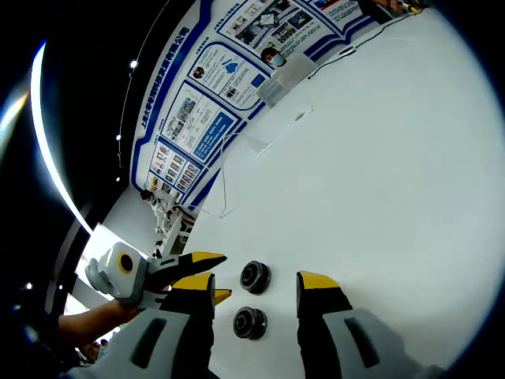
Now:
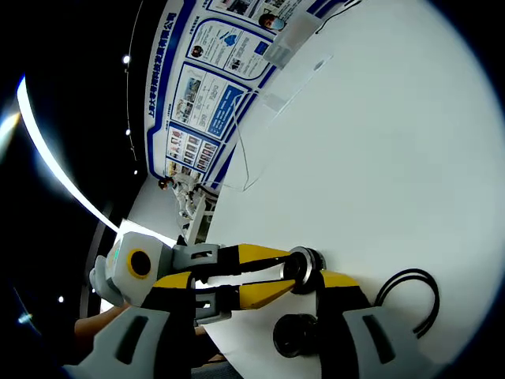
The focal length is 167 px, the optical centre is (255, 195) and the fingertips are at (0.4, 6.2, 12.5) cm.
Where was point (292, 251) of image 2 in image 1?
[249, 263]
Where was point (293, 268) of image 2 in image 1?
[248, 275]
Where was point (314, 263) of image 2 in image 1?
[263, 272]
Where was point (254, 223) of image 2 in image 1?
[226, 246]
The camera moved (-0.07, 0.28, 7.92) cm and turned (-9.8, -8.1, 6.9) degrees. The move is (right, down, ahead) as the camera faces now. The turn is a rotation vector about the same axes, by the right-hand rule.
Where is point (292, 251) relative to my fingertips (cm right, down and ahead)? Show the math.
Same point in image 1: (249, 263)
Lens distortion: too large to triangulate
Depth: about 14.5 cm
Right of the camera: about 3.4 cm
Down from the camera: about 5.1 cm
From the fingertips = (right, down, depth) - fingertips = (3.4, 5.1, 14.5) - (0.4, 6.2, 12.5) = (3.0, -1.1, 2.0) cm
If I closed now, would that point be between the fingertips? no
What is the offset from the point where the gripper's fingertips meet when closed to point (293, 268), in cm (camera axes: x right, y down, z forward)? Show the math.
Same point in image 1: (248, 275)
Lens distortion: small
Without the rotation = (248, 275) rotated by (9.8, 8.1, -6.9) degrees = (279, 242)
Disparity in y = 242 - 268 = -26 px
Pixels from centre = 242 - 195 = 47 px
Depth = (focal length * move down - pixels from centre * move ahead) / disparity = (167 * 0.28 - 47 * 7.92) / (-26) = (46.76 - 372.24) / (-26) = -325.48 / (-26) = 12.5 cm
Right of the camera: about 3.1 cm
Down from the camera: about 6.0 cm
From the fingertips = (right, down, depth) - fingertips = (3.1, 6.0, 12.5) - (0.4, 6.2, 12.5) = (2.7, -0.2, 0.0) cm
If I closed now, would that point be between the fingertips? maybe
